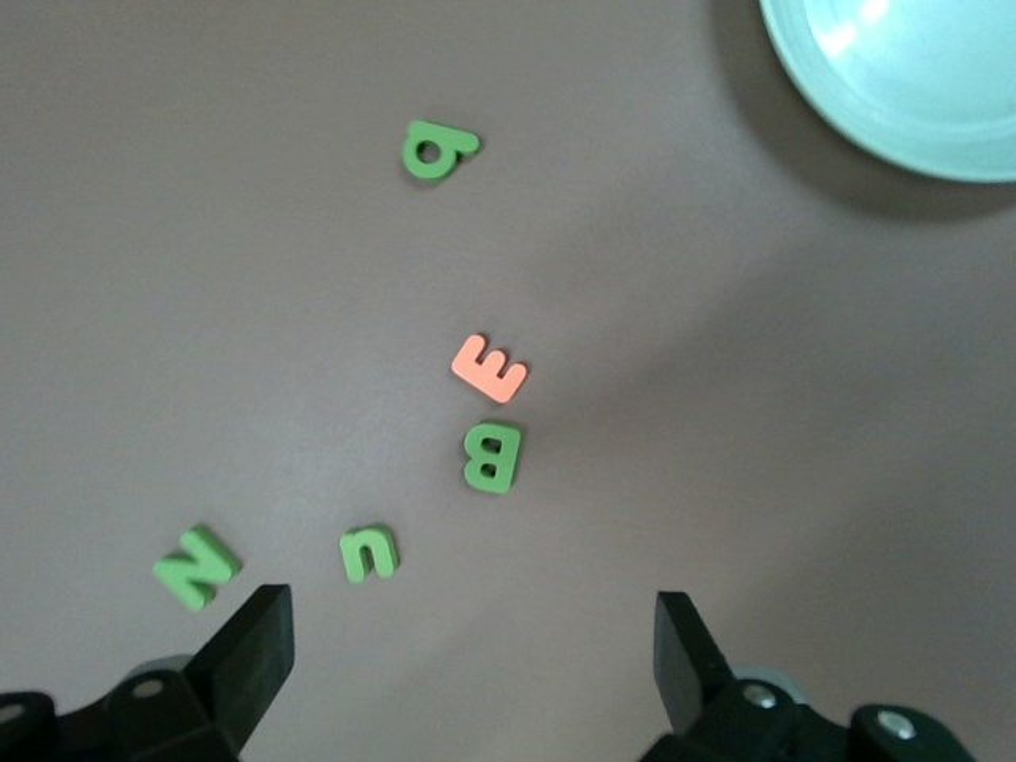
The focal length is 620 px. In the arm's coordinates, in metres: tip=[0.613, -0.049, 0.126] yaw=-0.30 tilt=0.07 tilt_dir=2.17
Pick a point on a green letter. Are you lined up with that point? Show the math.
Green letter: at (492, 443)
Going straight down, the gripper lands at: (507, 505)
Offset right in the image ≈ -0.007 m
Offset up in the image ≈ 0.030 m
Image right, in the arm's axes = (cos(yaw), sin(yaw)) = (cos(-0.30), sin(-0.30)) = (0.955, -0.296)
Image up, in the arm's axes = (-sin(yaw), cos(yaw)) = (0.296, 0.955)
Move = offset right · image right + offset up · image up = -0.007 · (0.955, -0.296) + 0.030 · (0.296, 0.955) = (0.002, 0.031) m
New position = tip + move = (0.613, -0.049) + (0.002, 0.031) = (0.615, -0.018) m
Length of the move = √(0.002² + 0.031²) = 0.031 m
Lined up (within 0.02 m)? 0.031 ≥ 0.02, so no
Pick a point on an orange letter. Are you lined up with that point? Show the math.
Orange letter: at (488, 373)
Going straight down, the gripper lands at: (507, 505)
Offset right in the image ≈ -0.008 m
Offset up in the image ≈ 0.063 m
Image right, in the arm's axes = (cos(yaw), sin(yaw)) = (cos(-0.30), sin(-0.30)) = (0.955, -0.296)
Image up, in the arm's axes = (-sin(yaw), cos(yaw)) = (0.296, 0.955)
Move = offset right · image right + offset up · image up = -0.008 · (0.955, -0.296) + 0.063 · (0.296, 0.955) = (0.011, 0.063) m
New position = tip + move = (0.613, -0.049) + (0.011, 0.063) = (0.624, 0.014) m
Length of the move = √(0.011² + 0.063²) = 0.064 m
Lined up (within 0.02 m)? 0.064 ≥ 0.02, so no
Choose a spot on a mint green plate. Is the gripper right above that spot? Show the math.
Mint green plate: at (912, 78)
Going straight down, the gripper lands at: (507, 505)
Offset right in the image ≈ 0.182 m
Offset up in the image ≈ 0.190 m
Image right, in the arm's axes = (cos(yaw), sin(yaw)) = (cos(-0.30), sin(-0.30)) = (0.955, -0.296)
Image up, in the arm's axes = (-sin(yaw), cos(yaw)) = (0.296, 0.955)
Move = offset right · image right + offset up · image up = 0.182 · (0.955, -0.296) + 0.190 · (0.296, 0.955) = (0.230, 0.128) m
New position = tip + move = (0.613, -0.049) + (0.230, 0.128) = (0.843, 0.079) m
Length of the move = √(0.230² + 0.128²) = 0.263 m
Lined up (within 0.02 m)? 0.263 ≥ 0.02, so no
